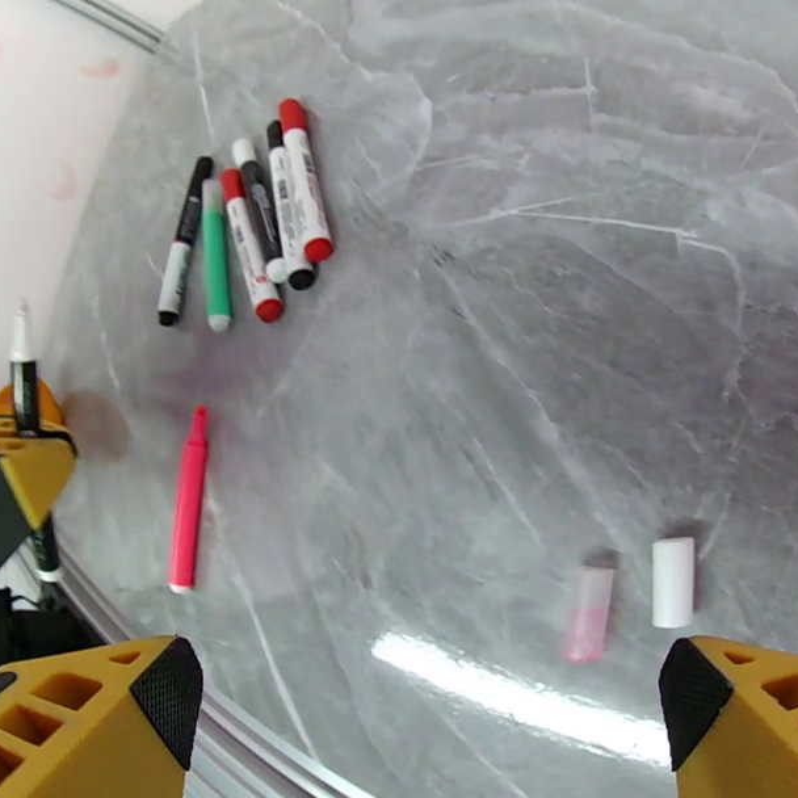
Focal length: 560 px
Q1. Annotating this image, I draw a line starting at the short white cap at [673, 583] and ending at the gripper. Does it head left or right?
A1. left

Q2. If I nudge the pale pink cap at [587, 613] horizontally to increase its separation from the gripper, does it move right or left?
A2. right

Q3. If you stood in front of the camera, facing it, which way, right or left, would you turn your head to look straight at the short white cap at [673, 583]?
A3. left

